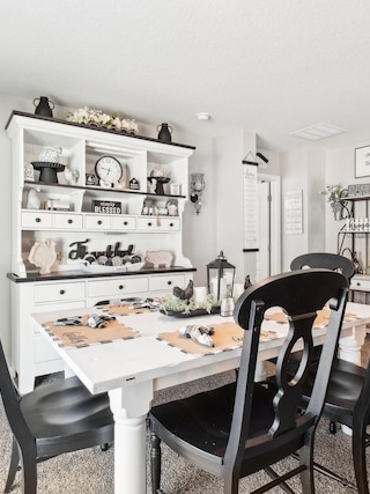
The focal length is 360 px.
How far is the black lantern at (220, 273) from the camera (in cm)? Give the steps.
Endpoints: (220, 250), (220, 300)
Real size: about 27.1 cm
Size in pixels = 300 - 250 = 50 px
Depth = focal length * real size / size in pixels = 360 * 27.1 / 50 = 195.1 cm
